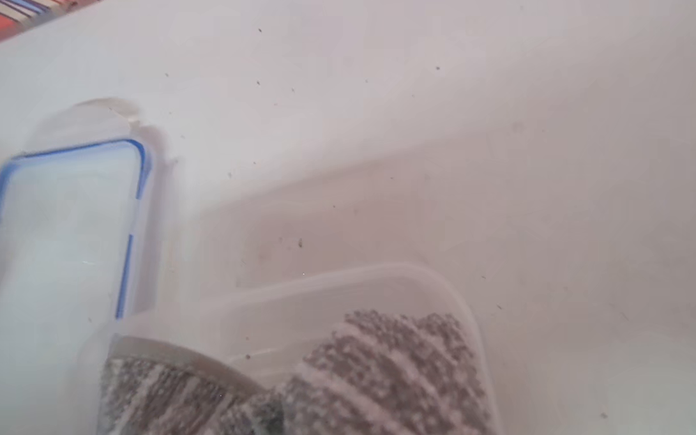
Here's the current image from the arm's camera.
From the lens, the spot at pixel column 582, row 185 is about 195 millimetres away.
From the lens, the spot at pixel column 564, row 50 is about 215 millimetres away.
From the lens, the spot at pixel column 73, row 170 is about 302 millimetres away.
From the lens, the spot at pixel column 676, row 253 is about 176 millimetres away.
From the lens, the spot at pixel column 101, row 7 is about 346 millimetres away.
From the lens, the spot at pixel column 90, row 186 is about 292 millimetres away.
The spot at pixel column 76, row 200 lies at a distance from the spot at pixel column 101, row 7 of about 154 millimetres.
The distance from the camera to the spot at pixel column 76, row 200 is 293 millimetres.
